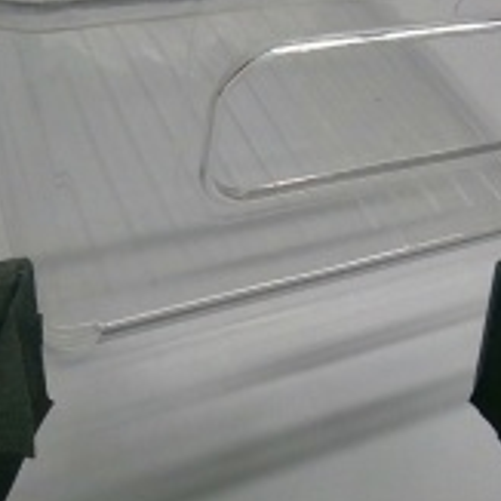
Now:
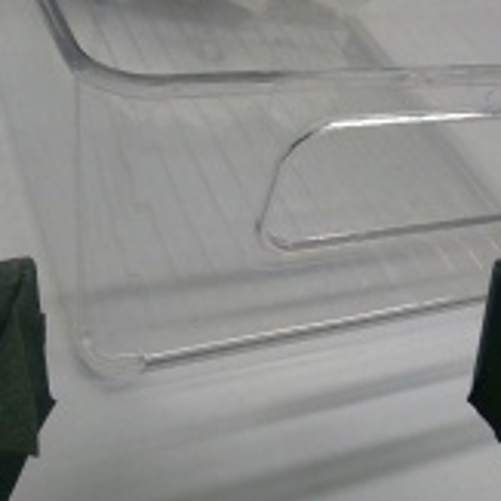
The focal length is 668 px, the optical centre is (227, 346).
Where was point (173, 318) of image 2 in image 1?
[132, 281]
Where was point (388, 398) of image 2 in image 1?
[370, 354]
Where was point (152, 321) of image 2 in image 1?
[109, 286]
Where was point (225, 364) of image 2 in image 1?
[191, 328]
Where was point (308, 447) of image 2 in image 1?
[283, 413]
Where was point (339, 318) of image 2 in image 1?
[315, 270]
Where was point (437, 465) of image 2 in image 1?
[425, 424]
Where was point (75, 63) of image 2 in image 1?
out of view
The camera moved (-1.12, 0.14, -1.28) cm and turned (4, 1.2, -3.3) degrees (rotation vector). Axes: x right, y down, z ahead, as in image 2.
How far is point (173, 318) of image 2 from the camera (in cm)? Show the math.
In image 1: (132, 281)
Lens distortion: small
With the camera's turn undone = (132, 281) rotated by (-4, -1.2, 3.3) degrees = (121, 322)
Parallax in x = 121 − 173 = -52 px
Pixels from centre = 121 − 227 = -106 px
Depth = (focal length × move right − pixels from centre × move ahead) / parallax = (668 × (-1.12) − (-106) × (-1.28)) / (-52) = (-748.16 − 135.68) / (-52) = -883.84 / (-52) = 17.0 cm
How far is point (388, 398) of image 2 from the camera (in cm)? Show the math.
In image 1: (370, 354)
Lens distortion: small
With the camera's turn undone = (370, 354) rotated by (-4, -1.2, 3.3) degrees = (354, 408)
Parallax in x = 354 − 388 = -34 px
Pixels from centre = 354 − 227 = 127 px
Depth = (focal length × move right − pixels from centre × move ahead) / parallax = (668 × (-1.12) − 127 × (-1.28)) / (-34) = (-748.16 − (-162.56)) / (-34) = -585.6 / (-34) = 17.2 cm
